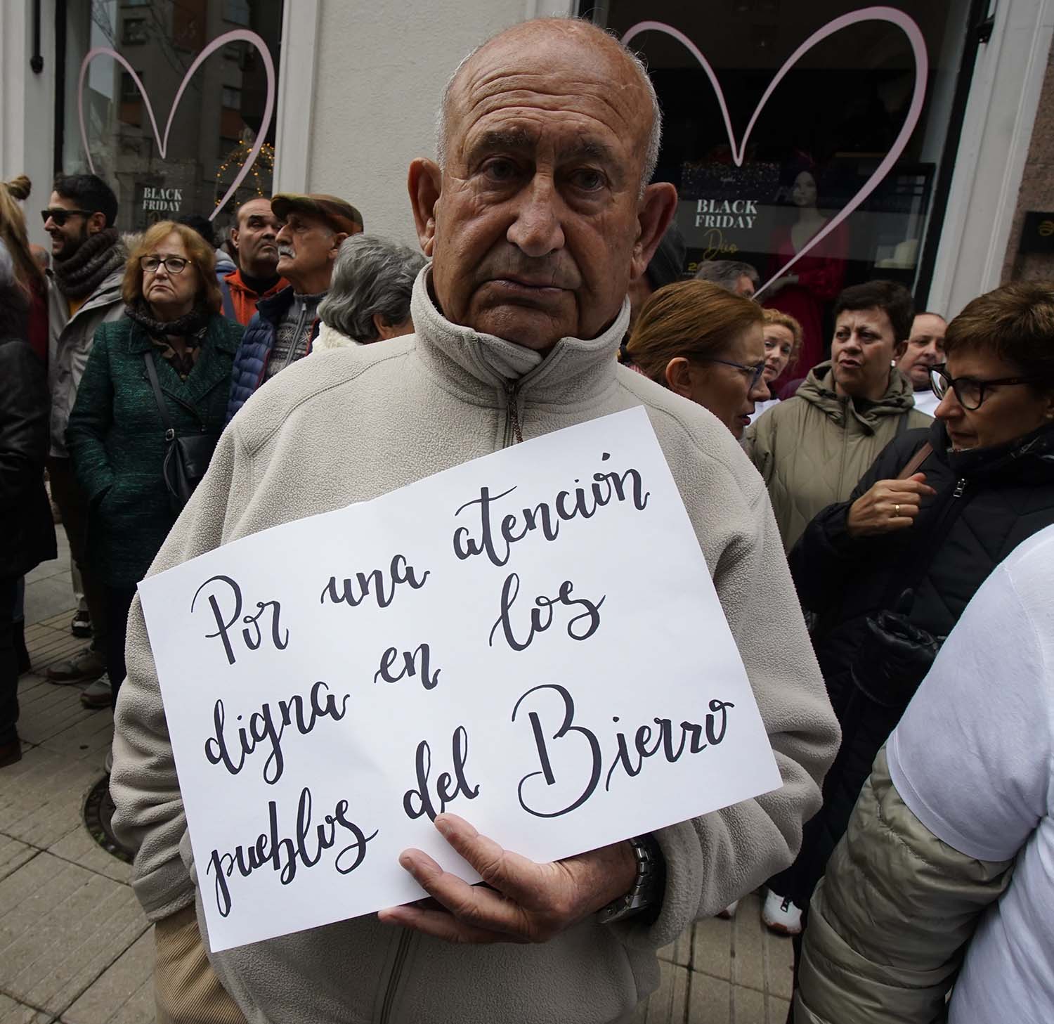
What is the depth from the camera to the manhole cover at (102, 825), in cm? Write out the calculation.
Opposite edges: (103, 775), (129, 864)
Real span across the line of sight ≈ 32.7 cm
Span in the image = √((129 − 103)² + (864 − 775)²) = 93 px
Focal length ≈ 800 px
Distance from the camera = focal length × real span / span in the image = 800 × 32.7 / 93 = 281.3 cm
